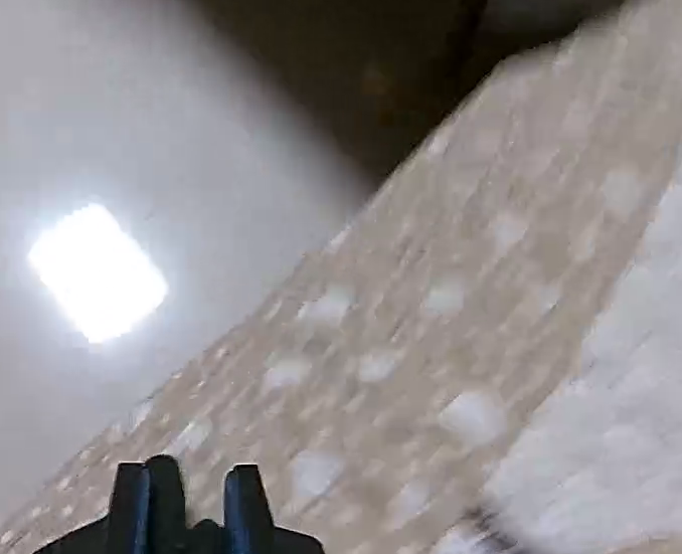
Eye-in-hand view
[request] Say the depth of pixel (13, 4).
(A) 75.8 centimetres (B) 53.8 centimetres
[reply] (B) 53.8 centimetres
[request] Say the depth of pixel (127, 447).
(A) 35.9 centimetres (B) 17.1 centimetres
[reply] (B) 17.1 centimetres
[request] Say the depth of pixel (612, 473).
(A) 3.6 centimetres (B) 7.2 centimetres (C) 14.2 centimetres
[reply] (C) 14.2 centimetres
[request] Say the depth of pixel (429, 105).
(A) 51.4 centimetres (B) 87.9 centimetres
[reply] (A) 51.4 centimetres
[request] Say the depth of pixel (404, 279).
(A) 18.6 centimetres (B) 8.8 centimetres (C) 6.1 centimetres (D) 12.8 centimetres
[reply] (A) 18.6 centimetres
[request] Say the depth of pixel (229, 28).
(A) 22.7 centimetres (B) 92.8 centimetres (C) 58.1 centimetres (D) 36.3 centimetres
[reply] (C) 58.1 centimetres
